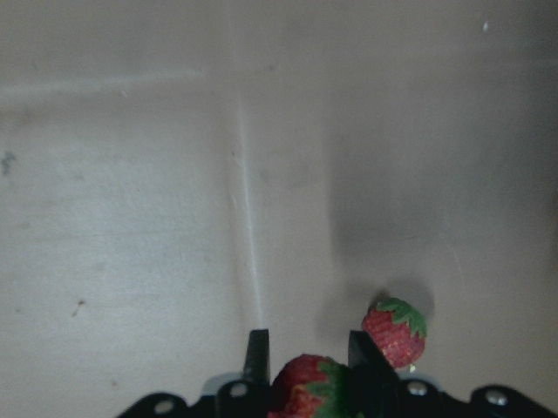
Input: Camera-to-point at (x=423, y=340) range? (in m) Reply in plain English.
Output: Roughly 0.199 m from the viewpoint.
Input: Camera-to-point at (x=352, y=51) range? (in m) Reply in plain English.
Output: Roughly 0.194 m from the viewpoint.
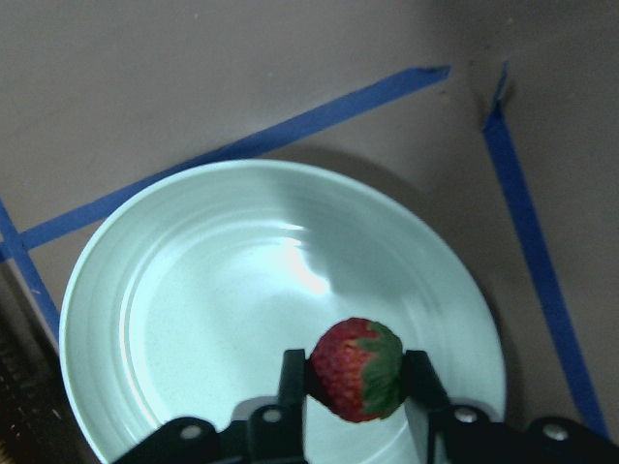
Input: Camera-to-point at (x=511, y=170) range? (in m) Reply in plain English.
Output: Roughly 0.187 m from the viewpoint.
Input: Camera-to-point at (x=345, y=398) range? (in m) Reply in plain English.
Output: Roughly 0.135 m from the viewpoint.
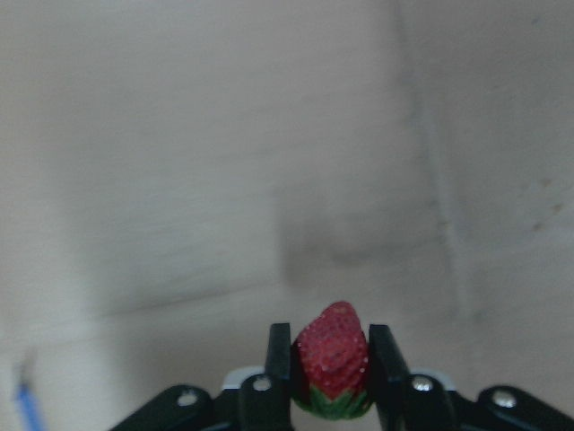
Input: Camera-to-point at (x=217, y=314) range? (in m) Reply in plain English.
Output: Roughly 0.207 m from the viewpoint.
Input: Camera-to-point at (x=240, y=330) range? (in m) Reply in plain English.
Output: Roughly 0.207 m from the viewpoint.
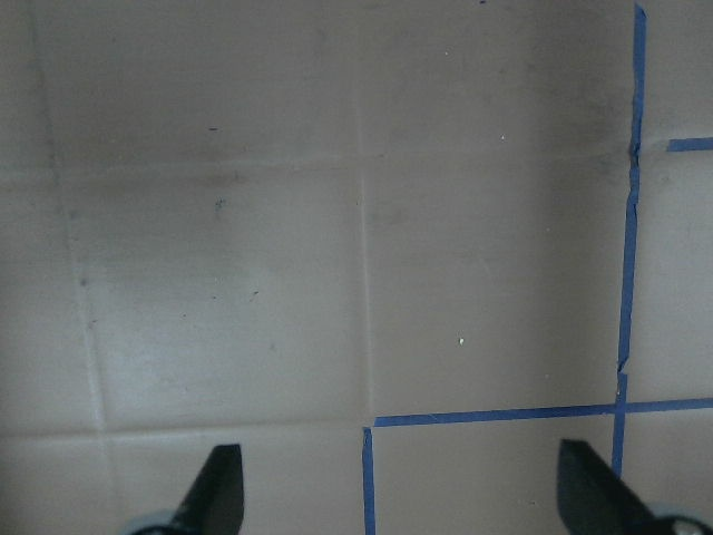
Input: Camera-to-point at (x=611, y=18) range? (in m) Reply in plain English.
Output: Roughly 0.417 m from the viewpoint.
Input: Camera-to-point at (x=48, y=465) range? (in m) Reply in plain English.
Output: Roughly 0.486 m from the viewpoint.
